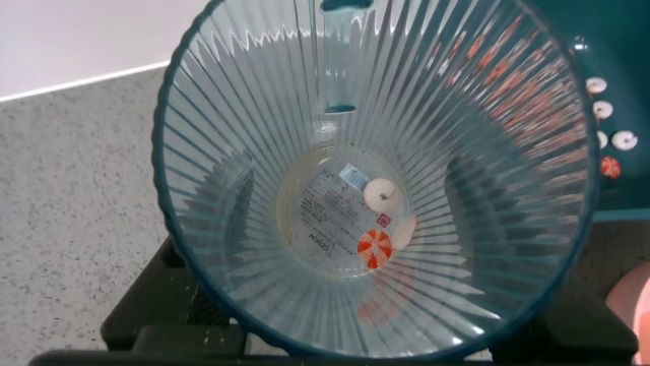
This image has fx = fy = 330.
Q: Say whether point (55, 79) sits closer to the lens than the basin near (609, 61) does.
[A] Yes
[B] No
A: [B]
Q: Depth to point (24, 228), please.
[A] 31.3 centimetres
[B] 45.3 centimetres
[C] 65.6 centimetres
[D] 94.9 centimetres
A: [A]
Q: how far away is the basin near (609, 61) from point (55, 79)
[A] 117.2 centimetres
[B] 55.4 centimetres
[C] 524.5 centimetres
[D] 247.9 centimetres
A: [B]
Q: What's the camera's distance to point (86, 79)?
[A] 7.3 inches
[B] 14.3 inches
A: [B]
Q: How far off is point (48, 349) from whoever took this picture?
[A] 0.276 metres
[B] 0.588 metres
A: [A]
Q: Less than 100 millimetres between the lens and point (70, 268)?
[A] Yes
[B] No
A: [B]
